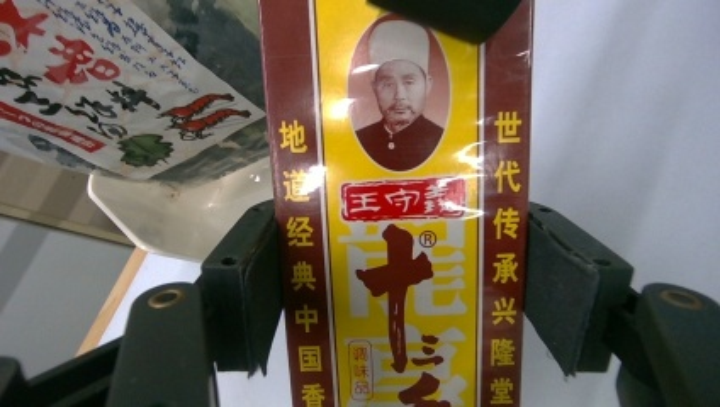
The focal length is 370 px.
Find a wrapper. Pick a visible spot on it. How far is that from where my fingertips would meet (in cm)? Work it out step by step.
Where the fingertips would meet: at (391, 228), depth ≈ 11.4 cm
Wrapper: at (399, 211), depth ≈ 7.6 cm
Forward = object depth - fingertip depth = 7.6 - 11.4 = -3.8 cm
Right of the fingertips ≈ -0.2 cm
Down from the fingertips ≈ -0.6 cm
Total distance = sqrt(forward^2 + right^2 + down^2) = sqrt((-3.8)^2 + (-0.2)^2 + (-0.6)^2) = 3.9 cm
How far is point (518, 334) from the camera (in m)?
0.08
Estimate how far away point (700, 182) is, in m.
0.15
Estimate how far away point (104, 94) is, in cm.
18.3
